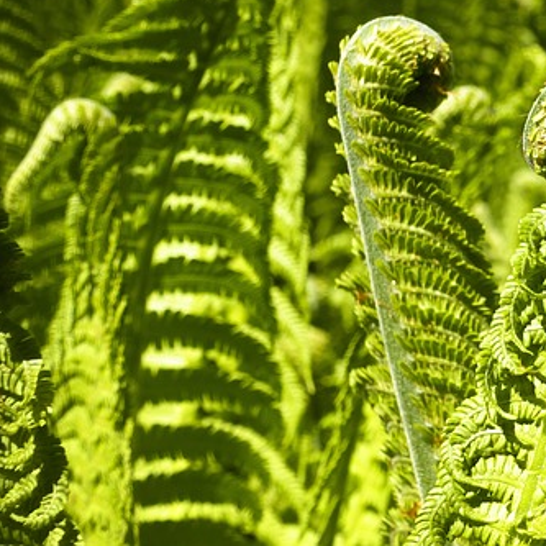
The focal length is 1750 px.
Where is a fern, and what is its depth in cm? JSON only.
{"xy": [409, 243], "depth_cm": 53.5}
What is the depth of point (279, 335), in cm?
68.4
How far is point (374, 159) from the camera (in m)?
0.532
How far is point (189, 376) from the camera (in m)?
0.658
